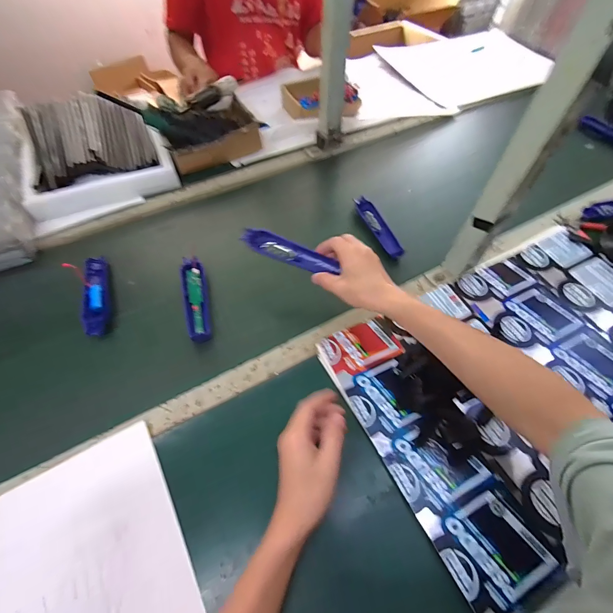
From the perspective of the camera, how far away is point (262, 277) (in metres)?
0.774

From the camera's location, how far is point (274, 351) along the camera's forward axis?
0.504 m

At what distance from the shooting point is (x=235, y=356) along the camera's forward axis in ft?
2.394

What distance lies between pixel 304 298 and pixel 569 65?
22.94 inches

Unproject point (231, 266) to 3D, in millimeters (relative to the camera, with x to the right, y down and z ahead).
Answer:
(-172, -91, 746)

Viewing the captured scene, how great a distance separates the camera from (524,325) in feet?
1.697

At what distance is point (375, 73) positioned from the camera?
1.012 meters

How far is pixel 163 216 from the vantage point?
66.9cm

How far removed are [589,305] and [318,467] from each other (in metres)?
0.522

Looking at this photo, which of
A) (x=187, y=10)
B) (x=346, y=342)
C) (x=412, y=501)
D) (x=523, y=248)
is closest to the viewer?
(x=412, y=501)

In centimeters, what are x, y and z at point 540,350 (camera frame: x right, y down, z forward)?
(35.5, 6.6, 49.3)

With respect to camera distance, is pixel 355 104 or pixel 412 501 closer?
pixel 412 501

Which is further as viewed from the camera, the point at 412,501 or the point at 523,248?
the point at 523,248

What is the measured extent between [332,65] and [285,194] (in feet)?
0.894

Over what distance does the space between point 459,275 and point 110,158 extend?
753 mm

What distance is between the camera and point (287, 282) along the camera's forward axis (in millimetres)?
786

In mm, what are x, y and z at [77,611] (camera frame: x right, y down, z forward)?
(-243, 324, 346)

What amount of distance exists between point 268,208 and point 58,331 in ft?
1.623

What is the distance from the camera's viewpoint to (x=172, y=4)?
932 mm

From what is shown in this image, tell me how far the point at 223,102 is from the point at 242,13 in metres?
0.348

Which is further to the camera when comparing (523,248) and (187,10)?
(187,10)

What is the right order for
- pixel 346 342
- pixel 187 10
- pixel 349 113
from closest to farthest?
pixel 346 342 < pixel 349 113 < pixel 187 10

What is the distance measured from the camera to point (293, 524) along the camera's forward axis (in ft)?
1.066
